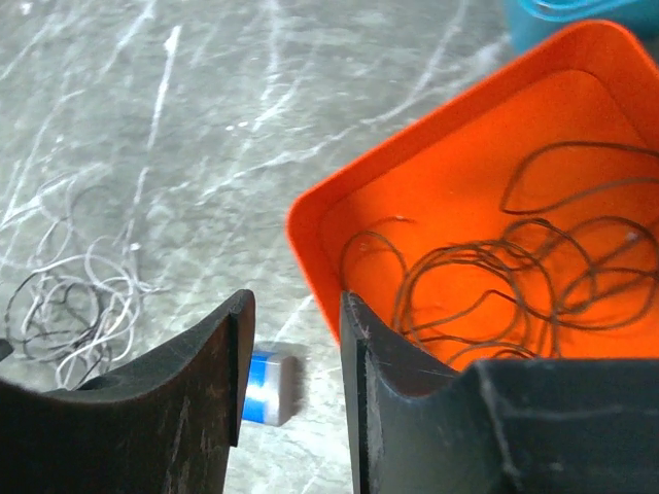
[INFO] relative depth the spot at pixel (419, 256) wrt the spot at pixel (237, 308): 15.3 cm.
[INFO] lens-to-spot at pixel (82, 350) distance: 36.4 cm.
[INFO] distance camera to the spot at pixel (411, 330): 27.2 cm.
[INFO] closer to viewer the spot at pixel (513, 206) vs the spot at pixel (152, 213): The spot at pixel (513, 206).
